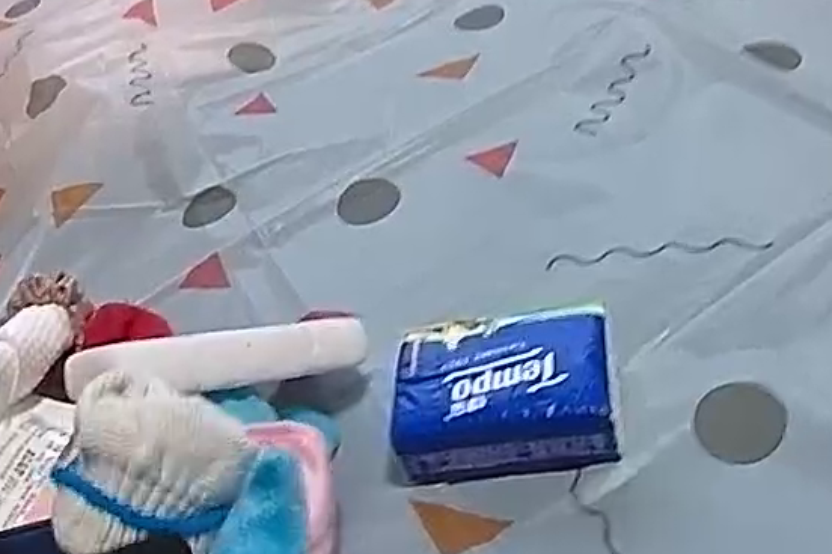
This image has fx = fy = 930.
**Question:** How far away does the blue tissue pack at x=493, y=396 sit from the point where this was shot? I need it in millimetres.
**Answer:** 295 millimetres

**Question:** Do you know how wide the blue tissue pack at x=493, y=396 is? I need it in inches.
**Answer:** 2.8 inches

